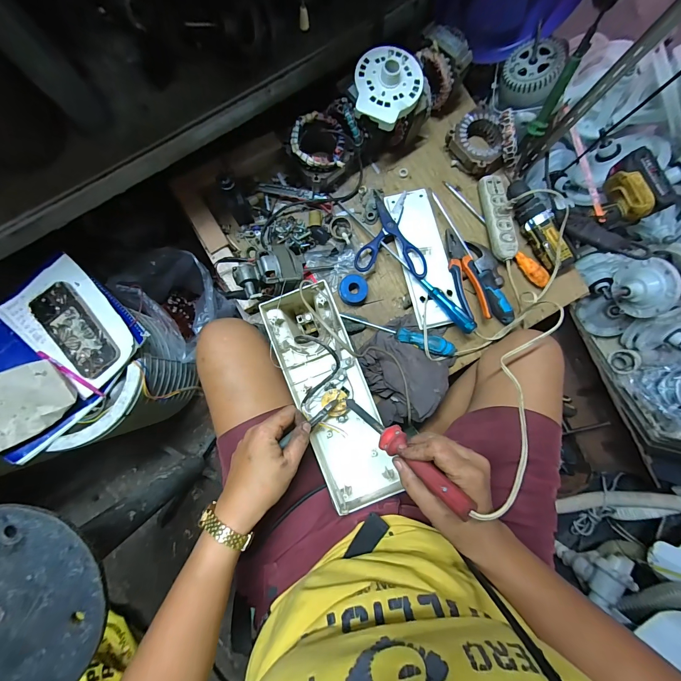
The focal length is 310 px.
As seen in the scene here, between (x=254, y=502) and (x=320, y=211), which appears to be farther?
(x=320, y=211)

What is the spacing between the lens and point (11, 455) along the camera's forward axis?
491mm

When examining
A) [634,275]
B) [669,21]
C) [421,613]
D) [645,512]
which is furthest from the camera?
[645,512]

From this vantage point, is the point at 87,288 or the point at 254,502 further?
the point at 87,288

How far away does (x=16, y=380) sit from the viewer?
19.39 inches

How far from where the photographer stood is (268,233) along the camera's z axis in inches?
24.03

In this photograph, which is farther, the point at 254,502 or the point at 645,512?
the point at 645,512

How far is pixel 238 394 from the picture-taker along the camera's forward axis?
1.381 ft

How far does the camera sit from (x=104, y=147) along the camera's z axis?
0.542 meters

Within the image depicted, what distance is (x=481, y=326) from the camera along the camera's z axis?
24.71 inches

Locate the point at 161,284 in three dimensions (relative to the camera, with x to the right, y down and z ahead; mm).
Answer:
(-407, -128, 700)

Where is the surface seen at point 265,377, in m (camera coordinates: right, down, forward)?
(-0.107, 0.053, 0.442)

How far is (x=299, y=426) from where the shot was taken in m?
0.349

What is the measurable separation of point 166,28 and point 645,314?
1039 millimetres

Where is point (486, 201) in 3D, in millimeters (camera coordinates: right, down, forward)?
(290, -278, 614)

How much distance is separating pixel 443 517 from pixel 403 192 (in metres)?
0.578

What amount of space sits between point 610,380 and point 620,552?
395mm

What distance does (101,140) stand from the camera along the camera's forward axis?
0.532 meters

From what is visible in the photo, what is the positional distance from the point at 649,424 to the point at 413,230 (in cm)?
76.7

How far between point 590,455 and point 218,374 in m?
0.969

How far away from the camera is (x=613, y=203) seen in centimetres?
55.9

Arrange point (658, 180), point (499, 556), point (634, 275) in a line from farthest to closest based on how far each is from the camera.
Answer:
point (634, 275)
point (658, 180)
point (499, 556)

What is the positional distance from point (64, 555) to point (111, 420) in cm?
25.4
